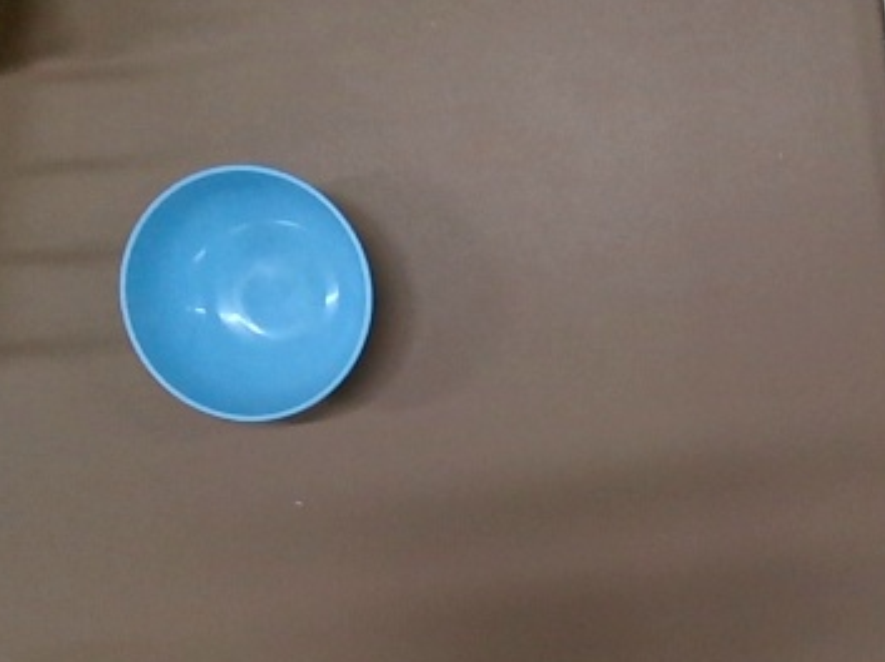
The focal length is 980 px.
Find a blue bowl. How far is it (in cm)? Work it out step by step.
Pixel: (246, 274)
Edge pixels: (246, 166), (246, 420)
Size in pixels = 420 − 166 = 254 px
Real size ≈ 13.6 cm
Depth = focal length × real size / size in pixels = 980 × 13.6 / 254 = 52.5 cm
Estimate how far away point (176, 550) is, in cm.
58.0
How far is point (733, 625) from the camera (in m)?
0.573
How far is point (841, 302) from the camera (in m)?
0.552
